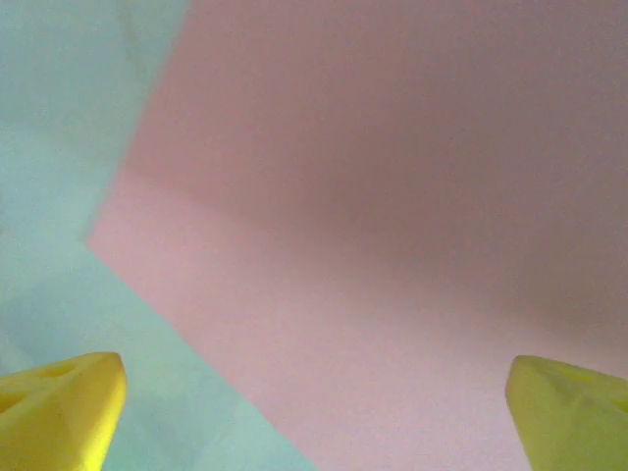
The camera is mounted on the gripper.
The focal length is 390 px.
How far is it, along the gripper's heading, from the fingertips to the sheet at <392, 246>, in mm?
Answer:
~29 mm
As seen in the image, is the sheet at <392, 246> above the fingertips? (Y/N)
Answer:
Y
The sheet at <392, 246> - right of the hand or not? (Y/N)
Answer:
Y
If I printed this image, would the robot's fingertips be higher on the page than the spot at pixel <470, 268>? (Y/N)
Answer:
N
